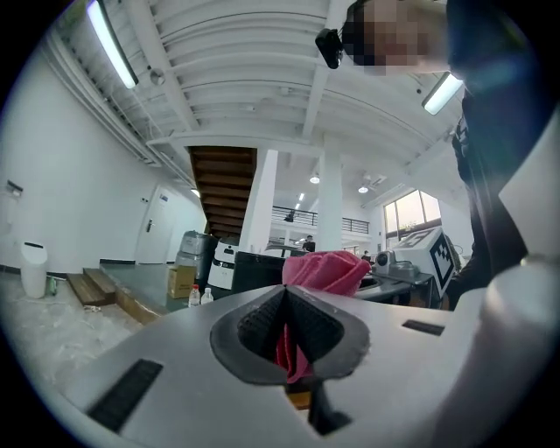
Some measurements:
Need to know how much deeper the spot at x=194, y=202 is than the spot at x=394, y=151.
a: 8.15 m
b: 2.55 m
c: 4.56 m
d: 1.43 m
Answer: b: 2.55 m
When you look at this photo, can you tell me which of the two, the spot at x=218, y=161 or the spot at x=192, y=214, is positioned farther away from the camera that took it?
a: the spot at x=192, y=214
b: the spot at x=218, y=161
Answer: a: the spot at x=192, y=214
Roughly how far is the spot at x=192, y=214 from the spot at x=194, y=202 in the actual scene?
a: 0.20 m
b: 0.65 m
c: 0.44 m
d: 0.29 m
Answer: c: 0.44 m
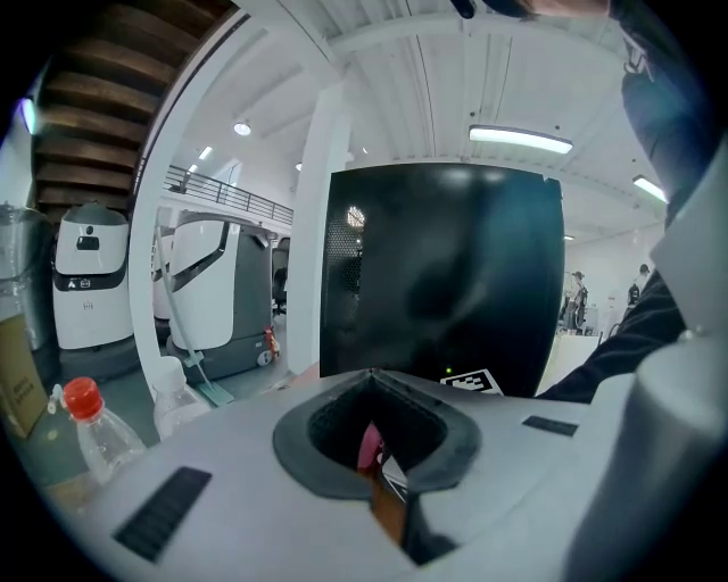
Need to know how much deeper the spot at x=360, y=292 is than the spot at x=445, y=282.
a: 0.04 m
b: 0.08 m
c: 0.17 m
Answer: a: 0.04 m
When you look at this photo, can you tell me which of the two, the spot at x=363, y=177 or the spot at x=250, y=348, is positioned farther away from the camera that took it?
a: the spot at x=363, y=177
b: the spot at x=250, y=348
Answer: b: the spot at x=250, y=348
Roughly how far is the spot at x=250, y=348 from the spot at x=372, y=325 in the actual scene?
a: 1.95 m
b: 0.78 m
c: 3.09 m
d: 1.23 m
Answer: d: 1.23 m
